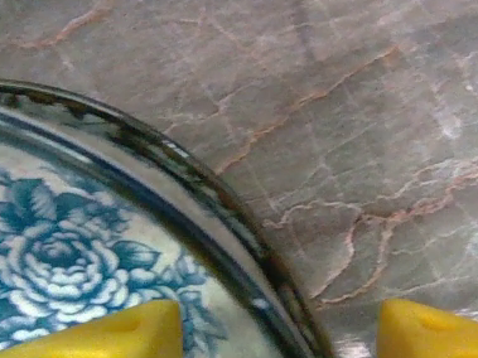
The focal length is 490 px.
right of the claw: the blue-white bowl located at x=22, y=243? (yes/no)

no

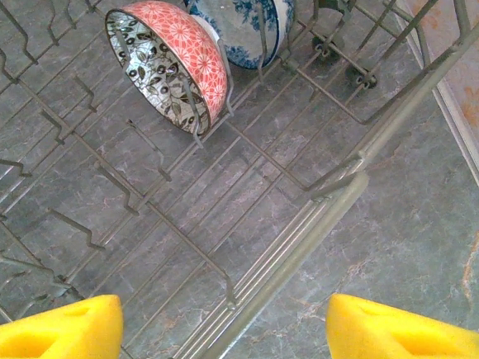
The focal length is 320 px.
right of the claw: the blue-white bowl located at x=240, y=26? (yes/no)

yes

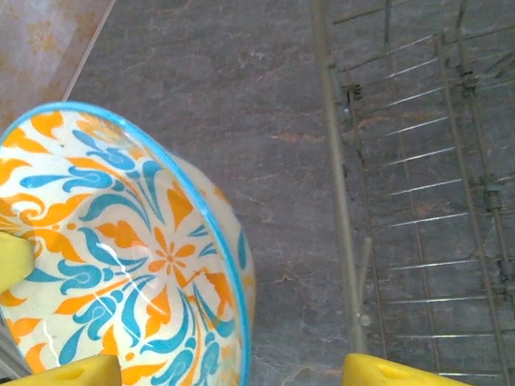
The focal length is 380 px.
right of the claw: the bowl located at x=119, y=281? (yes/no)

no

